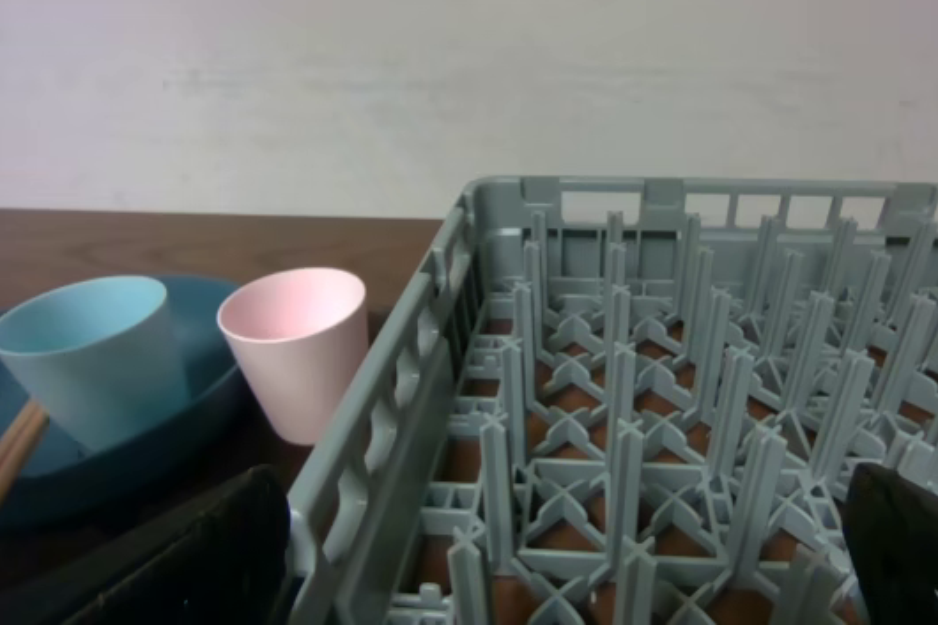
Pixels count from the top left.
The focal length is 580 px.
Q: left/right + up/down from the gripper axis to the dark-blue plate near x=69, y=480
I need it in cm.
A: 22.4 to the left; 11.2 down
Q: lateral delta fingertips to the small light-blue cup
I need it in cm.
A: 22.1 to the left
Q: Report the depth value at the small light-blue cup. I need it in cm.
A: 26.7
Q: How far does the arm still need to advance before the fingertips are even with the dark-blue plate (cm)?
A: 13.1
